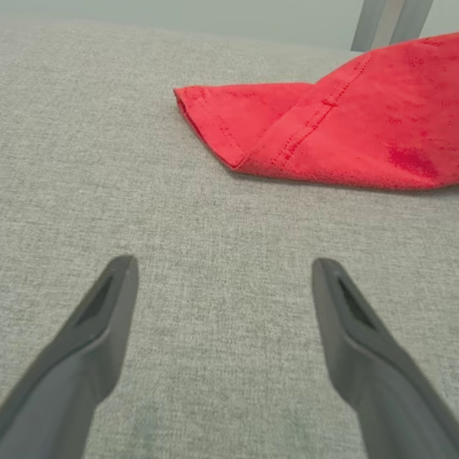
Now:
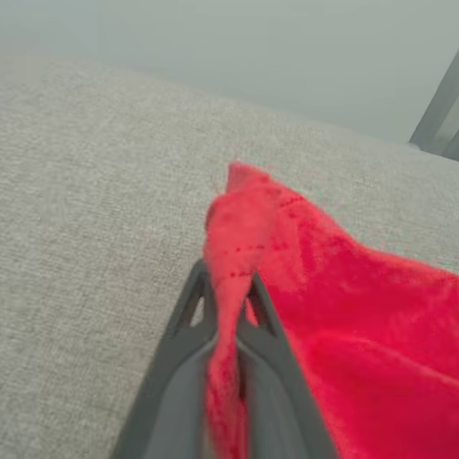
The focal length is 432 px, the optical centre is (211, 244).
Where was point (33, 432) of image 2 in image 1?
[47, 203]
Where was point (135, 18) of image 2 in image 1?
out of view
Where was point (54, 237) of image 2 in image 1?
[42, 114]
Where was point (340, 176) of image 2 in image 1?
[257, 67]
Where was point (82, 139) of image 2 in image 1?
[52, 62]
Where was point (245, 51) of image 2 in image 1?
[185, 8]
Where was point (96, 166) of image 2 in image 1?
[65, 75]
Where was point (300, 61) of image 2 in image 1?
[235, 11]
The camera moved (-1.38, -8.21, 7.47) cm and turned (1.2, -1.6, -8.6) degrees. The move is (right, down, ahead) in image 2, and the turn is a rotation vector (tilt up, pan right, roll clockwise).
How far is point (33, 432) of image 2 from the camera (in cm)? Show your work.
Match in image 1: (47, 203)
Lens distortion: small
With the camera's turn undone = (47, 203) rotated by (-1.2, 1.6, 8.6) degrees = (68, 190)
Shift in y = 190 - 432 = -242 px
Pixels from centre = 190 - 244 = -54 px
Depth = (focal length * move down - pixels from centre * move ahead) / shift = (432 * (-8.21) - (-54) * 7.47) / (-242) = (-3546.72 - (-403.38)) / (-242) = -3143.34 / (-242) = 13.0 cm
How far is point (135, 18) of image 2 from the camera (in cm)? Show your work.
Match in image 1: out of view, so can't triangulate
Depth ~ 57.3 cm
